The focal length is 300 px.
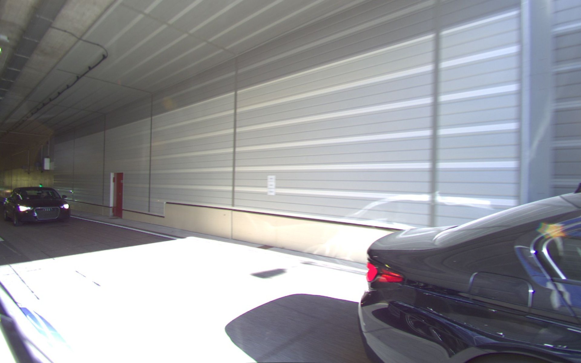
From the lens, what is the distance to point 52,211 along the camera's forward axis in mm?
12093

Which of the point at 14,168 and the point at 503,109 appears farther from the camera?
the point at 14,168

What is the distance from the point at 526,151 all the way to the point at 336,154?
9.51 feet

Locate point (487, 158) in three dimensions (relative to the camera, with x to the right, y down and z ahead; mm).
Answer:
(2815, -299, 4211)

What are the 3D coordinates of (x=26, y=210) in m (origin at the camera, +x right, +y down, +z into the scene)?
(-9.94, 1.12, 11.58)

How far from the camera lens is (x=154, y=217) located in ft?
36.2

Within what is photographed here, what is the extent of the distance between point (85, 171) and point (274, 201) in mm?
14229

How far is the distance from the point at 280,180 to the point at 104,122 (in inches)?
475

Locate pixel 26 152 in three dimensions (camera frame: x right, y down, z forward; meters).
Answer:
(-23.41, -2.42, 27.26)

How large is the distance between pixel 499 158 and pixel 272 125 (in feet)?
14.7

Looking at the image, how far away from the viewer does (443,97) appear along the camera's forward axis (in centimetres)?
462

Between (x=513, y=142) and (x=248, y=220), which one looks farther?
(x=248, y=220)

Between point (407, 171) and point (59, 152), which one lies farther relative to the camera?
point (59, 152)

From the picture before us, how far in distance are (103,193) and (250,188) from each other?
10505 millimetres

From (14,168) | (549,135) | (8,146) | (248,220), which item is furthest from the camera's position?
(14,168)

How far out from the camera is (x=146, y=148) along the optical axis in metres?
11.6

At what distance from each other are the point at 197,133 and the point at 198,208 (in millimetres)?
2227

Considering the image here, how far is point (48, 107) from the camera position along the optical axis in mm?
13383

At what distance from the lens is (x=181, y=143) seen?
9813 mm

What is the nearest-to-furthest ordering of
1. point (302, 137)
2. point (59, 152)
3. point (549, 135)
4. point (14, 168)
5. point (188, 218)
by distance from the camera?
point (549, 135), point (302, 137), point (188, 218), point (59, 152), point (14, 168)

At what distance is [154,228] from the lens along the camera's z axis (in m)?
10.4

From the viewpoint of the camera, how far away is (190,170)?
370 inches

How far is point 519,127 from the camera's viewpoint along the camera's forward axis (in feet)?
13.1
